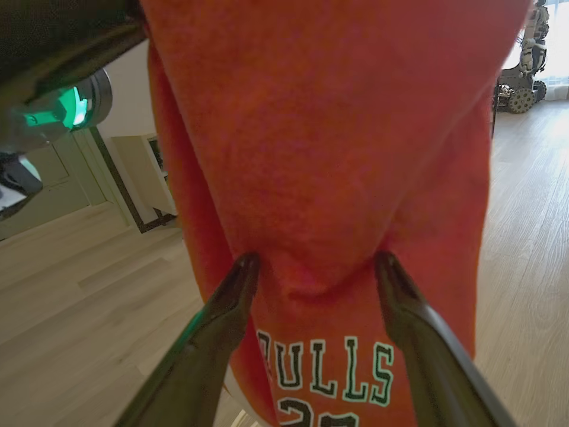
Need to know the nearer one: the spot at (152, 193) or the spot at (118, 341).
the spot at (118, 341)
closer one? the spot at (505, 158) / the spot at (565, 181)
the spot at (565, 181)
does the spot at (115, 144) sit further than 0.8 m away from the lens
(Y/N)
Y
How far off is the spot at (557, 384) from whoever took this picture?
approximately 0.51 m
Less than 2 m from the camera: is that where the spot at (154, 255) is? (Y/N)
Y
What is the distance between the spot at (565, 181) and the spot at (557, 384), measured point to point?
approximately 1.08 m
